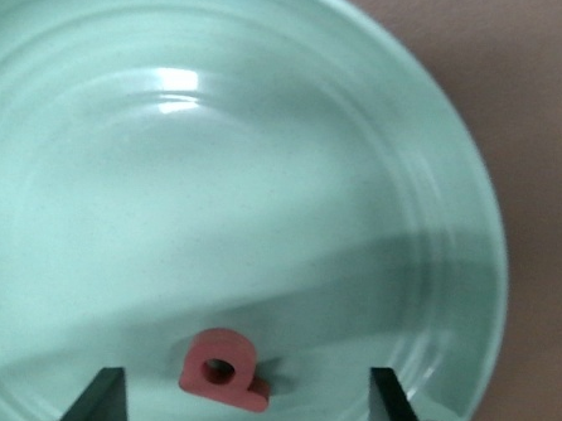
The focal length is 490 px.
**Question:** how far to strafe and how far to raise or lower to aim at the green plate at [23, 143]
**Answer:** Shift 6.8 cm left and 8.1 cm up.

